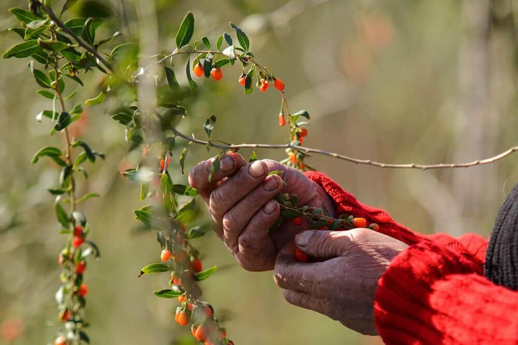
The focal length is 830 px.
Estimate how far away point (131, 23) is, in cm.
76.3
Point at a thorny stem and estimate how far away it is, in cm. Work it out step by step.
Pixel: (71, 176)
Edge pixels: (53, 31), (71, 316)
Apparent size = √((71 - 53)² + (316 - 31)²) = 286 px
Physical size ≈ 25.0 cm
Depth = focal length × physical size / apparent size = 830 × 25.0 / 286 = 72.6 cm
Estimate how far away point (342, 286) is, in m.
0.708
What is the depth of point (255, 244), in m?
0.776
